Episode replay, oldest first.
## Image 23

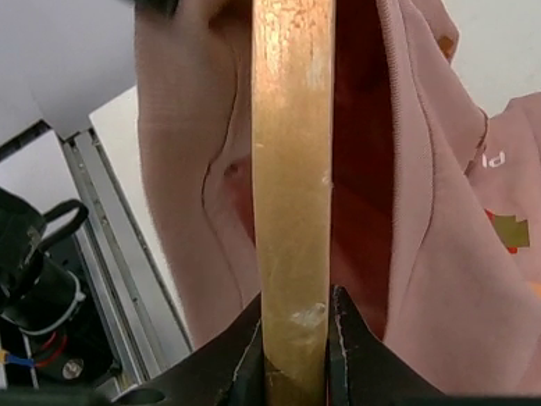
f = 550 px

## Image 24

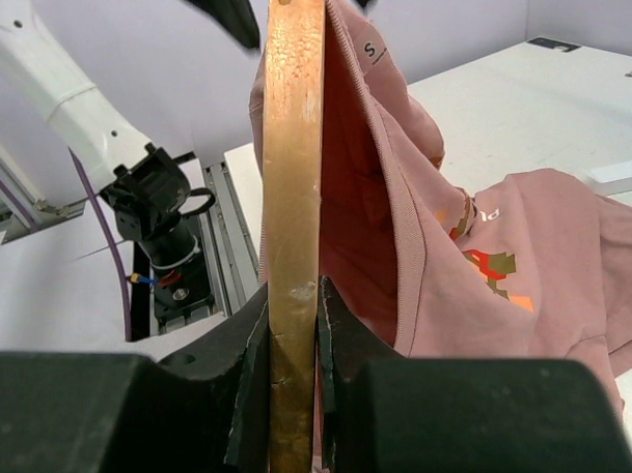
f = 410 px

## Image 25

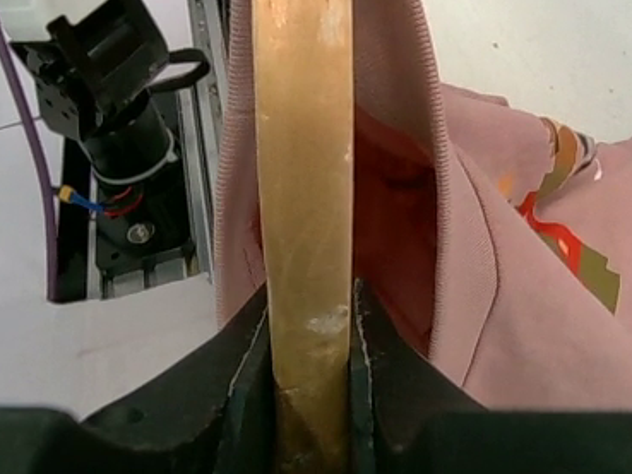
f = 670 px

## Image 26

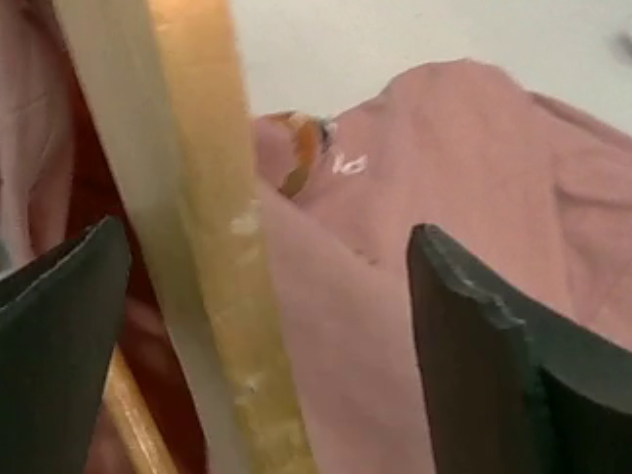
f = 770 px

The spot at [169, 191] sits 105 millimeters from the camera.
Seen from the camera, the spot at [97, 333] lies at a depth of 137 millimeters.
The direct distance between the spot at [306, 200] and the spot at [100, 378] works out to 286 millimeters.
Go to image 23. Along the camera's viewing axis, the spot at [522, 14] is 551 millimeters out.
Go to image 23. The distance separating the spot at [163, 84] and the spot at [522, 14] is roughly 526 millimeters.
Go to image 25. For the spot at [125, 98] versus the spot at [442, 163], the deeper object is the spot at [125, 98].
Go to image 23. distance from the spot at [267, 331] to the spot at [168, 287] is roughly 422 millimeters
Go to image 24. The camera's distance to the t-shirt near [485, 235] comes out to 376 millimeters.
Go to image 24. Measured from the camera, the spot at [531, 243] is 360 millimeters away.
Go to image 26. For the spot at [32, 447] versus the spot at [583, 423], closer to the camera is the spot at [583, 423].
